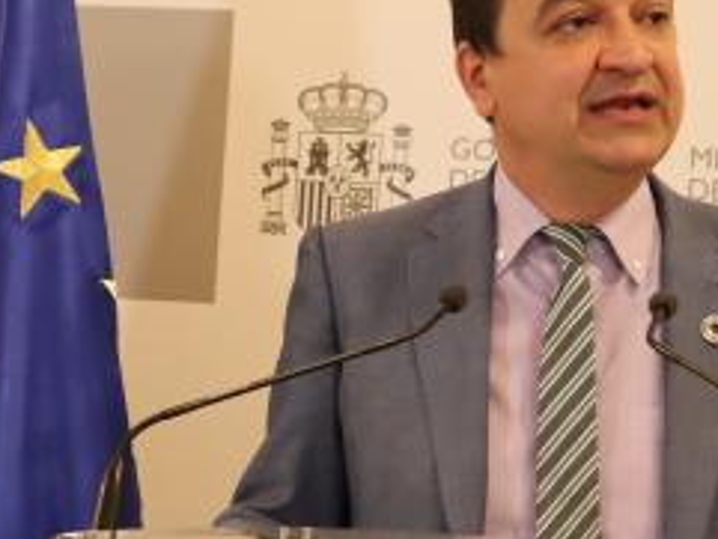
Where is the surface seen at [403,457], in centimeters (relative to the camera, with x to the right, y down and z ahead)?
(6, 24, 276)

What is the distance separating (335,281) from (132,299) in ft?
3.07

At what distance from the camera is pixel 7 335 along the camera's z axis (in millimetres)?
3190

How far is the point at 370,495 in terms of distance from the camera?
2.80 m

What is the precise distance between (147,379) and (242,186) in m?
0.38

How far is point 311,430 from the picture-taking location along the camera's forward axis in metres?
2.85

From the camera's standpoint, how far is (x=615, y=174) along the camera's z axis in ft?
9.65

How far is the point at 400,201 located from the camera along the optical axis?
373 cm

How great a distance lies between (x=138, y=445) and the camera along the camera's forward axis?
377 centimetres

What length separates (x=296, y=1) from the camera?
3.81 meters

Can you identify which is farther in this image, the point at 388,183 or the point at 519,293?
the point at 388,183

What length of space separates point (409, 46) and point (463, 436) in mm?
1182

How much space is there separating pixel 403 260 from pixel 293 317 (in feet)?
0.56

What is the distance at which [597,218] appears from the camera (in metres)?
2.98

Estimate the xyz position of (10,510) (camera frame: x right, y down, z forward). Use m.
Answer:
(-0.50, 0.35, 3.13)

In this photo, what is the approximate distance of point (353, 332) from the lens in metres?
2.91

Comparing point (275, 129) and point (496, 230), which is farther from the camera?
point (275, 129)

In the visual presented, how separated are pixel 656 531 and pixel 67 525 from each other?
93 centimetres

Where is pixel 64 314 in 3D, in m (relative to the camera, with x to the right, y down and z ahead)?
(-0.44, 0.07, 3.22)

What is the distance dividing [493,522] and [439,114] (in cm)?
117

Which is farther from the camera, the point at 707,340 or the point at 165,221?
the point at 165,221
